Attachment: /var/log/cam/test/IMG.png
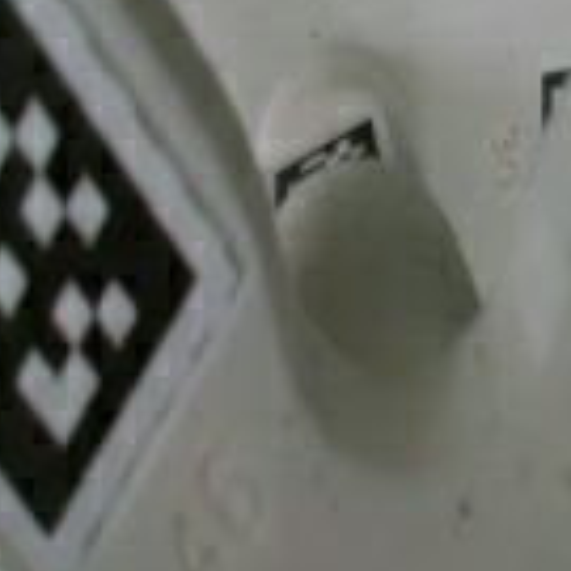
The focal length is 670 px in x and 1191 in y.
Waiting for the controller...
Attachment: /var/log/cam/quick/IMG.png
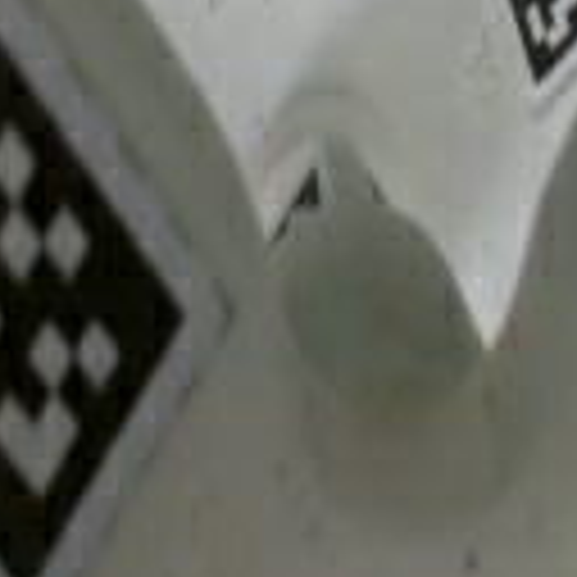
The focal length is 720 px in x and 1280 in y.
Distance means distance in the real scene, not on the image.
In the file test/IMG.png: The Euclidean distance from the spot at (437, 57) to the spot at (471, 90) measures 9 mm.
